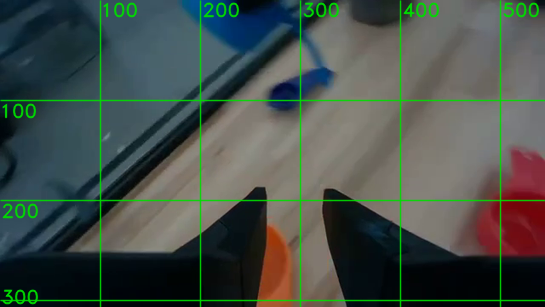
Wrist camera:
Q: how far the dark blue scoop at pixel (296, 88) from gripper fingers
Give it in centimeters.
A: Roughly 36.4 centimeters
